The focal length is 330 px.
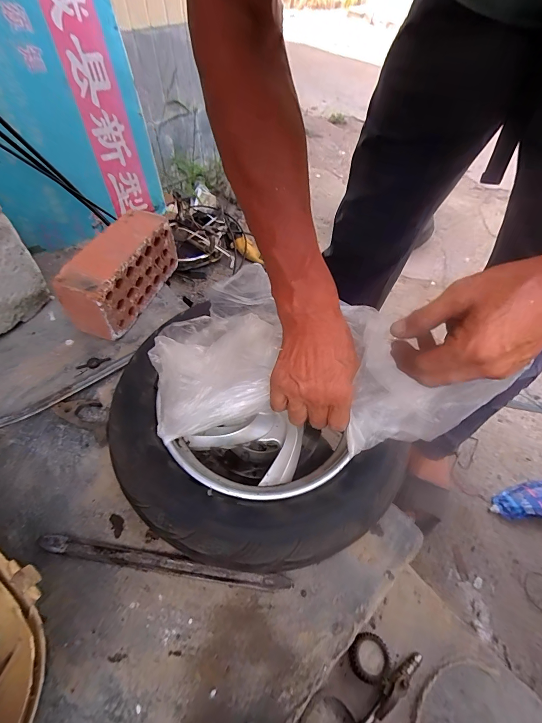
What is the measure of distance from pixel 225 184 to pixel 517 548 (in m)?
1.723

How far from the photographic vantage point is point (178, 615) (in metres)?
0.361

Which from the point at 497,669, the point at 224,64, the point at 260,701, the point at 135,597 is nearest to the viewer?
the point at 224,64

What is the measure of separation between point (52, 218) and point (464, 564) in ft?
3.791

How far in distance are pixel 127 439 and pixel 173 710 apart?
266 mm

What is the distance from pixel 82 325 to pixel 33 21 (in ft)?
1.623

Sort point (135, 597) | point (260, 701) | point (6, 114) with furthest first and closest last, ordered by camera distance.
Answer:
point (6, 114), point (135, 597), point (260, 701)

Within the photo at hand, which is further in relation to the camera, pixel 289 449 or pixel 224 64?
pixel 289 449

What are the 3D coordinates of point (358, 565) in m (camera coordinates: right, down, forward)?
(0.105, 0.245, 0.397)

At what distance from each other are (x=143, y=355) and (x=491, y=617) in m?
0.851

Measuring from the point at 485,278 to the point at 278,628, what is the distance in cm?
40.2

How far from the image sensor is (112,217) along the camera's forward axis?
751 millimetres

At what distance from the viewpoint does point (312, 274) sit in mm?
322

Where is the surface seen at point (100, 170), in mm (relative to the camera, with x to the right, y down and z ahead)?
(-362, -406, 702)

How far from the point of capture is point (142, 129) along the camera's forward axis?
2.328ft

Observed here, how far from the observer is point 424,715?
41.1 centimetres

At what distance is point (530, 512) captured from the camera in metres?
0.768

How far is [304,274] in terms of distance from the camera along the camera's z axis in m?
0.320

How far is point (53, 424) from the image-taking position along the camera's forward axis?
1.580 ft

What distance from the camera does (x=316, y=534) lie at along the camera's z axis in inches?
13.10

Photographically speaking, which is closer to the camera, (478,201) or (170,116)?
(170,116)

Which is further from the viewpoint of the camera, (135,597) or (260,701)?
(135,597)

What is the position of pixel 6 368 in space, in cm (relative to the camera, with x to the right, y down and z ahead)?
(-42.8, 1.2, 53.5)
